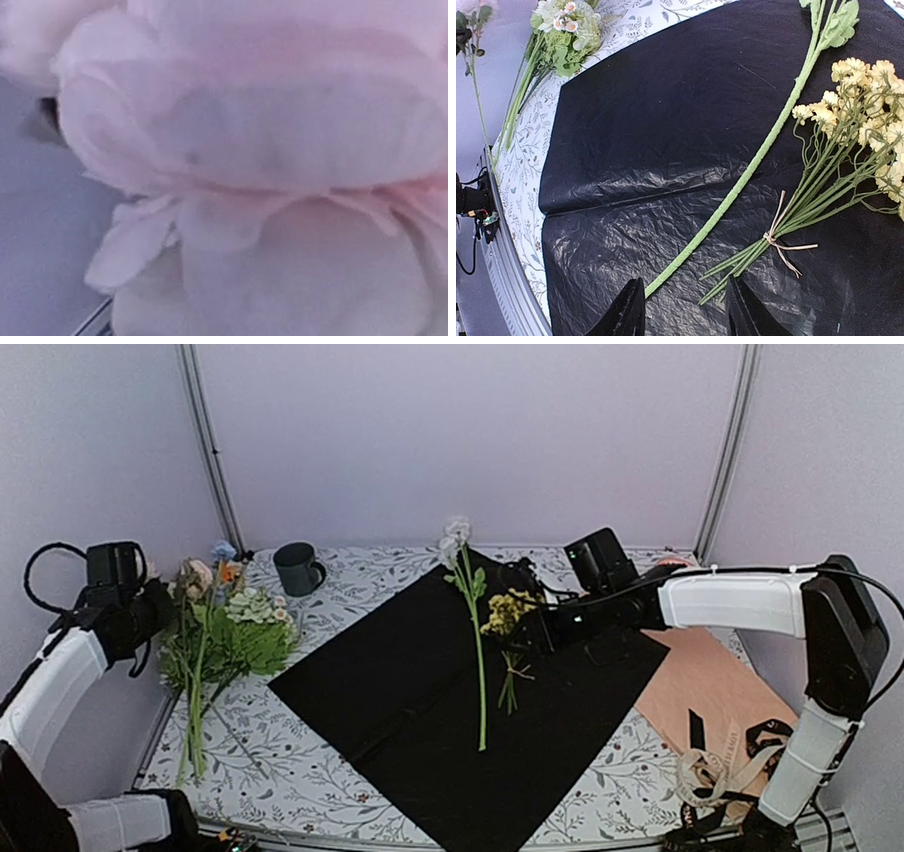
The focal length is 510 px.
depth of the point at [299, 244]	60 millimeters
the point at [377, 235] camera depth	58 millimeters
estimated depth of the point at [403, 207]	60 millimeters
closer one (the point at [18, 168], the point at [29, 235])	The point at [18, 168]
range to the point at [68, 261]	266 millimeters
